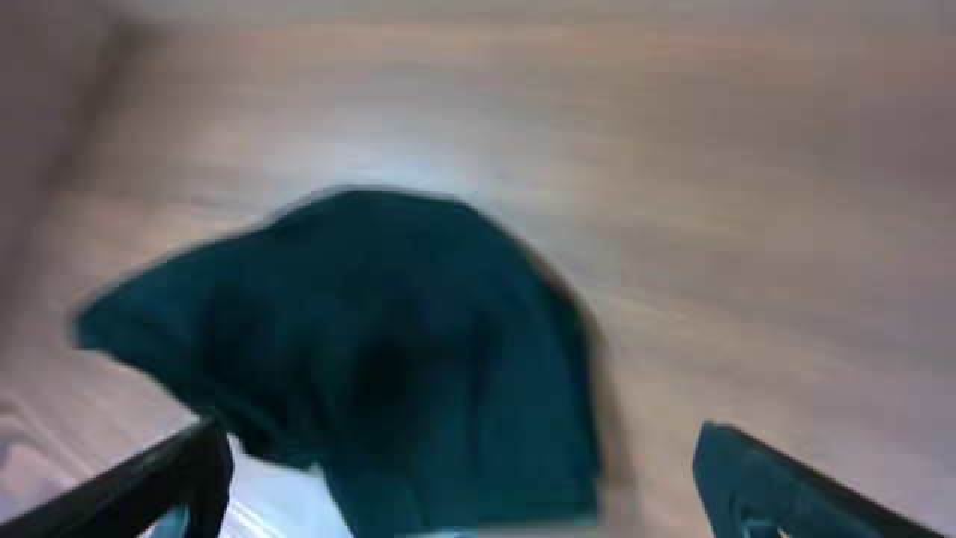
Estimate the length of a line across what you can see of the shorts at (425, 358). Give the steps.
Actual size: about 30.8 cm
Edges: (164, 384), (586, 343)
Apparent size = sqrt((586 - 164)^2 + (384 - 343)^2) = 424 px
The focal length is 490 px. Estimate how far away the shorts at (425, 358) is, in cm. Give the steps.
Distance from the camera = focal length * actual size / apparent size = 490 * 30.8 / 424 = 35.6 cm
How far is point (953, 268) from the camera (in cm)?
29.9
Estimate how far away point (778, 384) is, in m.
0.317
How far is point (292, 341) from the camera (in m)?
0.373
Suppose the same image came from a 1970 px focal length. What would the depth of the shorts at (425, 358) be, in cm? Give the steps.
Distance from the camera = focal length * actual size / apparent size = 1970 * 30.8 / 424 = 143.1 cm
